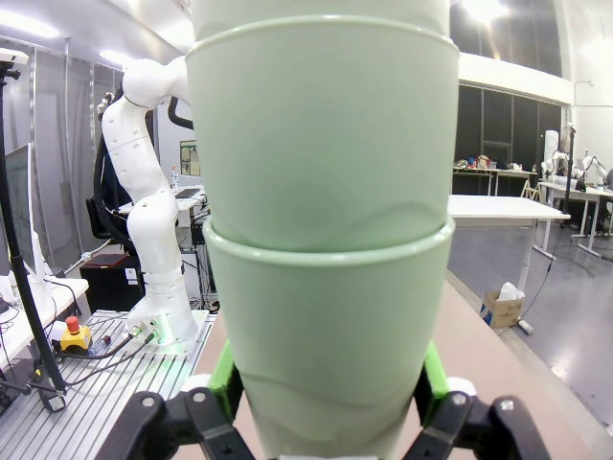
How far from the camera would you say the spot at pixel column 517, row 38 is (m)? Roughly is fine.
4.7
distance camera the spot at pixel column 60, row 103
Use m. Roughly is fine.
2.8
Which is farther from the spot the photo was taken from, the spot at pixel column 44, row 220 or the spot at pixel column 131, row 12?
spot at pixel column 44, row 220
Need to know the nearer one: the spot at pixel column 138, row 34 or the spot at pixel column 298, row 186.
spot at pixel column 298, row 186
